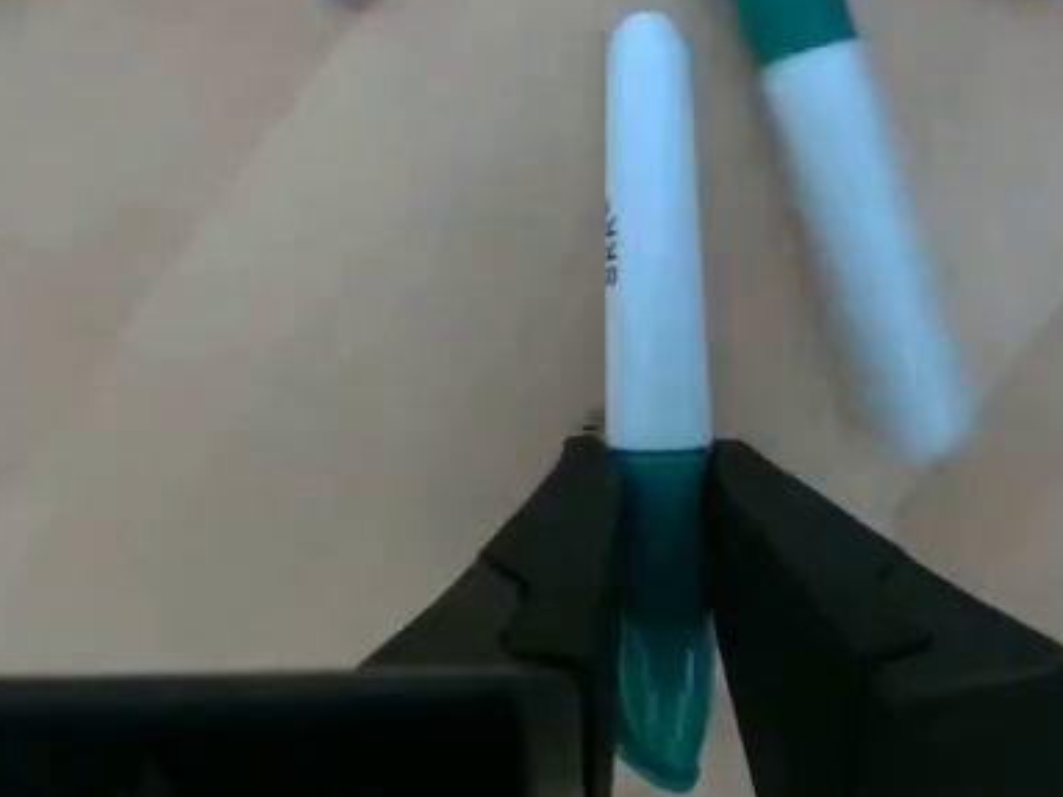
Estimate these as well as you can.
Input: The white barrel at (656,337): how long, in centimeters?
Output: about 4.8 cm
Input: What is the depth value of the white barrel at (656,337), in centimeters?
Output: about 9.5 cm
